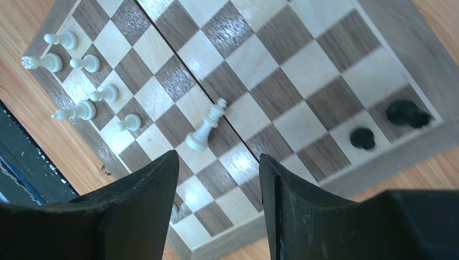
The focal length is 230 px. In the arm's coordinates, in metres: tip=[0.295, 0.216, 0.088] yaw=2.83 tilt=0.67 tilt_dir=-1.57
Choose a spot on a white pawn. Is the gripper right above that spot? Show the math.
White pawn: pixel (90, 62)
Where the gripper would land: (235, 136)
Offset right in the image ≈ -0.134 m
Offset up in the image ≈ 0.063 m
Image right, in the arm's axes = (cos(yaw), sin(yaw)) = (cos(2.83), sin(2.83)) = (-0.952, 0.307)
Image up, in the arm's axes = (-sin(yaw), cos(yaw)) = (-0.307, -0.952)
Move = offset right · image right + offset up · image up = -0.134 · (-0.952, 0.307) + 0.063 · (-0.307, -0.952) = (0.108, -0.101) m
Target = tip + move = (0.295, 0.216) + (0.108, -0.101) = (0.403, 0.115) m
Length of the move = √(0.108² + (-0.101)²) = 0.148 m
Lined up (within 0.02 m)? 0.148 ≥ 0.02, so no
